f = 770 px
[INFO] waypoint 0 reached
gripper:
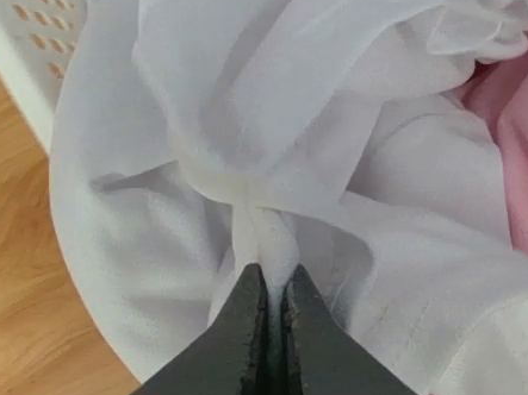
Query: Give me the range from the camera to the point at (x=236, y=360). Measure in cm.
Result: Approximately 9.5 cm
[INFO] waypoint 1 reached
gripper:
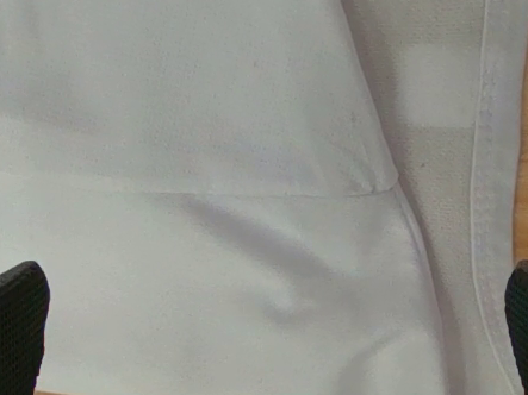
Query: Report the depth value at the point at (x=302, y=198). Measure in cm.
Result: Approximately 25.0 cm
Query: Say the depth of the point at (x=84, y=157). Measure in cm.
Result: Approximately 25.8 cm
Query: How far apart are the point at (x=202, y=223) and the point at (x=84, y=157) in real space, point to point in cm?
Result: Approximately 4.5 cm
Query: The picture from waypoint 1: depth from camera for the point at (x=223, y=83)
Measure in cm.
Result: Approximately 24.3 cm
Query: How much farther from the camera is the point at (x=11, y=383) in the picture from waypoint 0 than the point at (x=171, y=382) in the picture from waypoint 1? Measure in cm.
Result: 5.4 cm
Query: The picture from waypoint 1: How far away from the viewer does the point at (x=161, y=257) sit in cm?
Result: Approximately 26.5 cm
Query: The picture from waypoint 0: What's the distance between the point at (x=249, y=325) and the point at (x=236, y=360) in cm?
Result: Approximately 1.4 cm
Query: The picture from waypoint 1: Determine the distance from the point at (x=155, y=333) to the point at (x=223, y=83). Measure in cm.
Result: Approximately 9.3 cm
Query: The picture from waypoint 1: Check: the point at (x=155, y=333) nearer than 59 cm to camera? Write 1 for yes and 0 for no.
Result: 1
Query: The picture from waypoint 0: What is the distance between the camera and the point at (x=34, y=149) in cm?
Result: Approximately 33.1 cm
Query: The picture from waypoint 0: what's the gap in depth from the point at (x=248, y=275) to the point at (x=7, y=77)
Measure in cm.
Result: Approximately 10.5 cm
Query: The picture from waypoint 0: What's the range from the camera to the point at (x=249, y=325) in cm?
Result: Approximately 10.9 cm
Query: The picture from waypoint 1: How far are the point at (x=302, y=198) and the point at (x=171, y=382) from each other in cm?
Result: Approximately 8.6 cm
